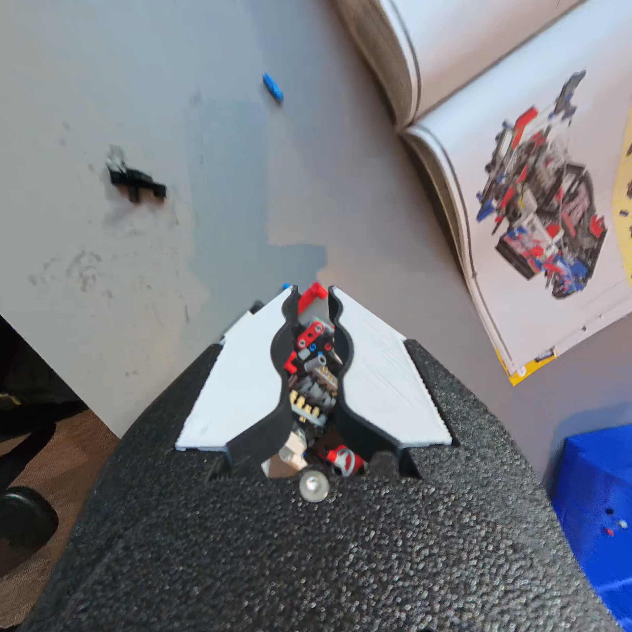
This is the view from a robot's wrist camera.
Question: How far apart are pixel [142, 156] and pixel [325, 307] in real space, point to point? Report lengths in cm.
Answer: 15.9 cm

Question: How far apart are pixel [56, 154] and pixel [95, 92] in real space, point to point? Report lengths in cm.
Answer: 4.4 cm

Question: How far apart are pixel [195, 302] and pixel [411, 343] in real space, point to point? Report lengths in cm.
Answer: 16.4 cm

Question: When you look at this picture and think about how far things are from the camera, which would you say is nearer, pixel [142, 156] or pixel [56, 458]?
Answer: pixel [142, 156]

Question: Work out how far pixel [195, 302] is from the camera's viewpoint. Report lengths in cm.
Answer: 19.9 cm

